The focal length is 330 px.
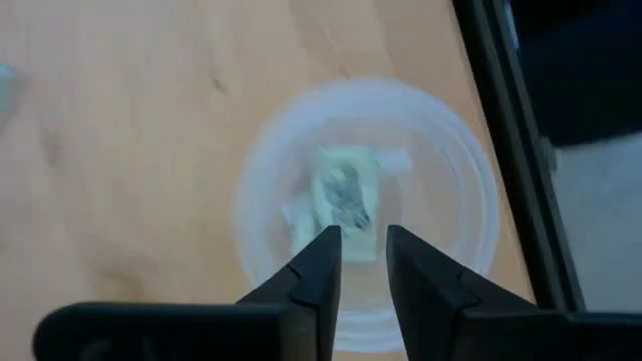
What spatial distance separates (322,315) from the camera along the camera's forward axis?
0.061 meters

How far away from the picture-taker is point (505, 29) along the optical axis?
0.193m

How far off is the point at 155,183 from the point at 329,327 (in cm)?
13.3

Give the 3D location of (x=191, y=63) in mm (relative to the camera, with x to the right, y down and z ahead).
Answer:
(-71, -64, 173)

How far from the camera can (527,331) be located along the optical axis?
0.040m

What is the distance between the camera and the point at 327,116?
183 millimetres

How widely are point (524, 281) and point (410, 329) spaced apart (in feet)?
0.523

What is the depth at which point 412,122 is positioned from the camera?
0.190 m

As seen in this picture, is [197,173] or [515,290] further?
[515,290]

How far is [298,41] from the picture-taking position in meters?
0.181

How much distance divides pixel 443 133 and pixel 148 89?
0.166m

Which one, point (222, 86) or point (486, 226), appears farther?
point (486, 226)

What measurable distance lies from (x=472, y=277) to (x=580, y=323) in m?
0.036

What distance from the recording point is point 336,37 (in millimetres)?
184

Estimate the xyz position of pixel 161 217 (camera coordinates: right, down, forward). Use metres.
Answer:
(-0.086, 0.018, 0.170)

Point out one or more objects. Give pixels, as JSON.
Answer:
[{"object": "clear round bin", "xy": [263, 170]}]

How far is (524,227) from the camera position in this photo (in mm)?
199
